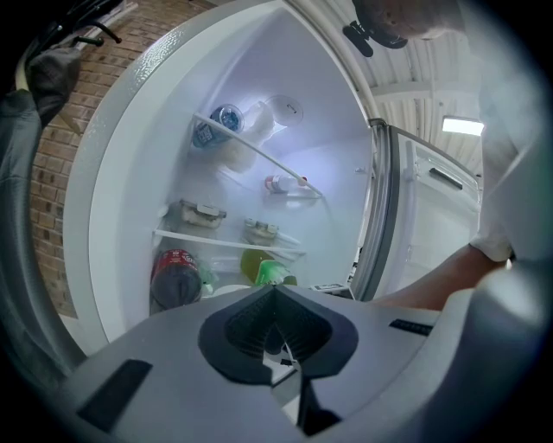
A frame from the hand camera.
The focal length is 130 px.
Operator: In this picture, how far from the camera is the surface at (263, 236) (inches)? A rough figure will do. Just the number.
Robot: 19
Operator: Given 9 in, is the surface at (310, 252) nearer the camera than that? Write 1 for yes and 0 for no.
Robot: 0
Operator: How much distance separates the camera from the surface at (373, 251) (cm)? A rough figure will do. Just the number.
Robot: 28
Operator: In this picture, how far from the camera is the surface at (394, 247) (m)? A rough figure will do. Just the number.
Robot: 0.25
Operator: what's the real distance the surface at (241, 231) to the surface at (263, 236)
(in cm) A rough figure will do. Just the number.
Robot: 13
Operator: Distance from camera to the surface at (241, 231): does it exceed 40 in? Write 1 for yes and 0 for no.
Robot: 0
